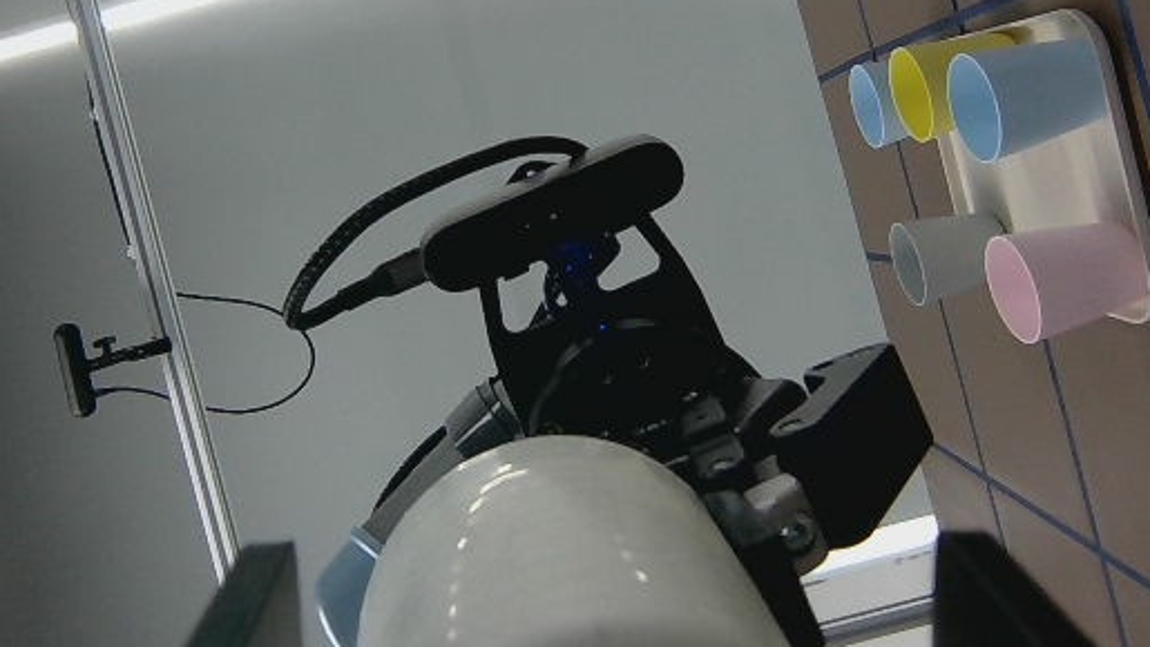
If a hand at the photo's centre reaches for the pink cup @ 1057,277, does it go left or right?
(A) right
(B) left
A
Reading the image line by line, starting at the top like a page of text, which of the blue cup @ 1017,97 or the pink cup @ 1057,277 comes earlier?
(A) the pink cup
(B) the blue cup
B
